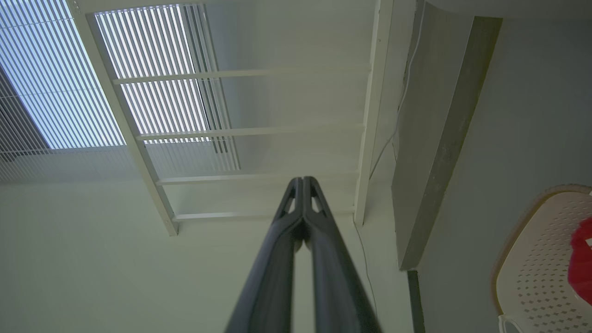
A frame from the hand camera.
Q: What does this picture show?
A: It shows a gripper's view of a dim indoor room with window blinds, a white frame and a partly visible basket holding something red.
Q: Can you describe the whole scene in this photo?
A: A dark two-fingered gripper points into a dim room that appears tilted on its side, with pale walls and a white ladder-like frame. Light comes through slatted blinds at the upper left. At the right edge is part of a pale basket with holes, with something red in it.
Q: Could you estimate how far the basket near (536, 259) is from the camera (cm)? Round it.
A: About 37cm
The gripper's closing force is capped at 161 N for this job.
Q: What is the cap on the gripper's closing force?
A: 161 N
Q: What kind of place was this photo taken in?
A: It was taken indoors, in a dimly lit room.
